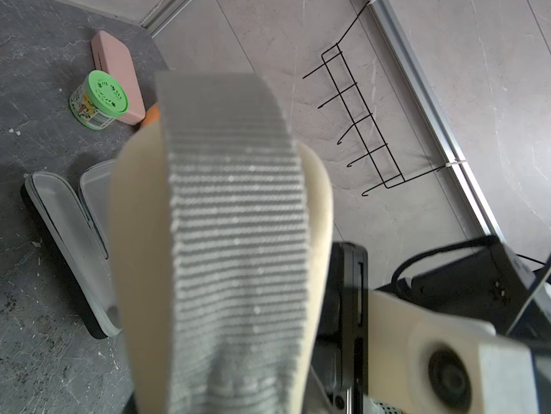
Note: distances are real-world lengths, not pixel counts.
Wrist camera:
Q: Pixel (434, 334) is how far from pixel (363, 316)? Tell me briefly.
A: It comes to 5.7 cm.
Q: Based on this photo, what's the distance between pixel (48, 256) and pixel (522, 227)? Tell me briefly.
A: Around 91.0 cm, point to point.
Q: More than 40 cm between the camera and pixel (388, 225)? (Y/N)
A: Y.
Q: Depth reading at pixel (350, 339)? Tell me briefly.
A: The depth is 16.8 cm.
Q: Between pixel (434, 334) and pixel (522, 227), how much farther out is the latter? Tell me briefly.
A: Around 62.4 cm, I think.
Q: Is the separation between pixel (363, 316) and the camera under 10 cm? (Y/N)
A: N.
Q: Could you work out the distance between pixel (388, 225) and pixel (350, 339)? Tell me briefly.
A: Around 68.1 cm.
